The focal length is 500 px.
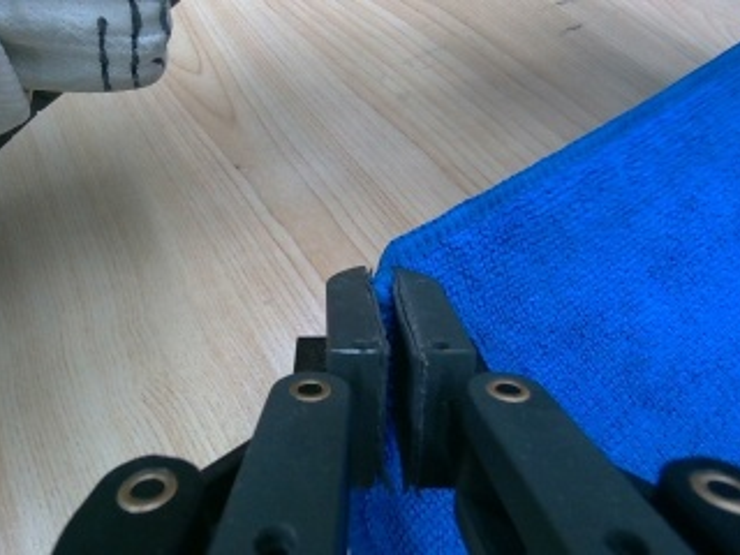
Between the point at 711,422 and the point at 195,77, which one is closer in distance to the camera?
the point at 711,422

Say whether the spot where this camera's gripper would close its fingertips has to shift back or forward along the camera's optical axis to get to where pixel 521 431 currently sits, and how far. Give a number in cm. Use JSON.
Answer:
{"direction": "back", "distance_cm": 5.1}

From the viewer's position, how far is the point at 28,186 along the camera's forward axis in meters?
0.19

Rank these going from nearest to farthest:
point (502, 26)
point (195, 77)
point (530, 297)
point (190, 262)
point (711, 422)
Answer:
point (711, 422)
point (530, 297)
point (190, 262)
point (195, 77)
point (502, 26)

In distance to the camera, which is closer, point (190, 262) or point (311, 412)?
point (311, 412)

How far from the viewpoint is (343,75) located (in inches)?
9.23

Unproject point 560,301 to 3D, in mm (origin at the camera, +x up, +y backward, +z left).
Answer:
(-7, -156, -57)

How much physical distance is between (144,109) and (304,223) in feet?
0.33

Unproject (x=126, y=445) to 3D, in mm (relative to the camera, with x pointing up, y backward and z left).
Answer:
(-49, -141, 71)

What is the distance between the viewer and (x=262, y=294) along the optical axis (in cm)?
17.0

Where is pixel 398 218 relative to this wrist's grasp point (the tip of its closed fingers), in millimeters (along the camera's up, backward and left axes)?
(28, -77, -10)

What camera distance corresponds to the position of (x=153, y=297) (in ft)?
0.55

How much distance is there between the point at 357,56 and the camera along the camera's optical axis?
243 mm

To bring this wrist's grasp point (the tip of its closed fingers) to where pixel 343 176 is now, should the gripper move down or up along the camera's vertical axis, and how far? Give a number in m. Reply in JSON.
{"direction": "up", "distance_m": 0.046}

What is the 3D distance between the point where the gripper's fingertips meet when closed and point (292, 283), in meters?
0.07

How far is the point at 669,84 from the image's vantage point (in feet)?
0.76

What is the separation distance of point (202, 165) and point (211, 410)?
0.341ft

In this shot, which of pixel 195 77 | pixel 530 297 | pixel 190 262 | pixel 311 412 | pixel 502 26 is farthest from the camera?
pixel 502 26

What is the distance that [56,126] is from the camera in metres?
0.21

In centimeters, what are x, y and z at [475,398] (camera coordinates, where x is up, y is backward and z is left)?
(-1.6, -6.9, -1.4)

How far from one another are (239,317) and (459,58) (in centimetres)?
16.5

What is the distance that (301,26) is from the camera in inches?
10.07

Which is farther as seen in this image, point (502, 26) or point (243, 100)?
point (502, 26)

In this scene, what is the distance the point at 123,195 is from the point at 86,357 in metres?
0.07

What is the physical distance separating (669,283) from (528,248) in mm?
45

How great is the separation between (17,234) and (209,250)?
2.98 inches

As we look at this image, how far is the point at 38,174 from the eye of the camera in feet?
0.65
